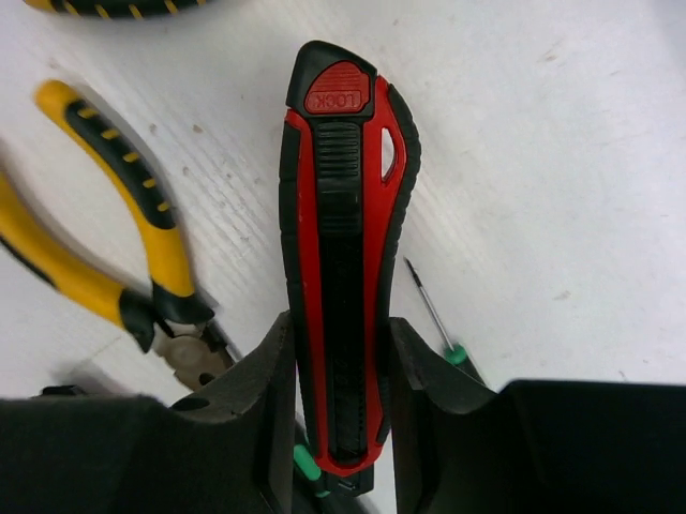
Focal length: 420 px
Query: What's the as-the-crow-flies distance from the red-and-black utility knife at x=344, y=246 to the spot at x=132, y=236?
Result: 0.097 m
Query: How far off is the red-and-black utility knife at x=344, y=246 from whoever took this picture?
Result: 0.108 m
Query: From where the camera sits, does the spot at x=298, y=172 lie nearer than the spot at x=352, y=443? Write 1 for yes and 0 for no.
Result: 1
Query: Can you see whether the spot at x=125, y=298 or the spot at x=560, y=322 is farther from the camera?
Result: the spot at x=560, y=322
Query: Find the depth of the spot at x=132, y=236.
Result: 0.160 m
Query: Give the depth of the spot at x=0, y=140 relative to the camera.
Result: 0.144 m
